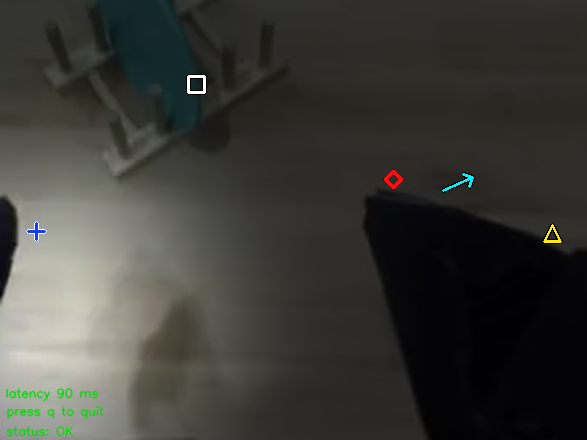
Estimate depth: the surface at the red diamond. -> about 473 millimeters
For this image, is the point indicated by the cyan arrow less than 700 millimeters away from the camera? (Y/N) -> Y
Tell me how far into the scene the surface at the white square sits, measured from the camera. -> about 374 millimeters
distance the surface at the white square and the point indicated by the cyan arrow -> about 190 millimeters
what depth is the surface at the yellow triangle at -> about 474 millimeters
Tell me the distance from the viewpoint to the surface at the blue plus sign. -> about 442 millimeters
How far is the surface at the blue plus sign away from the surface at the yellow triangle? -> about 302 millimeters
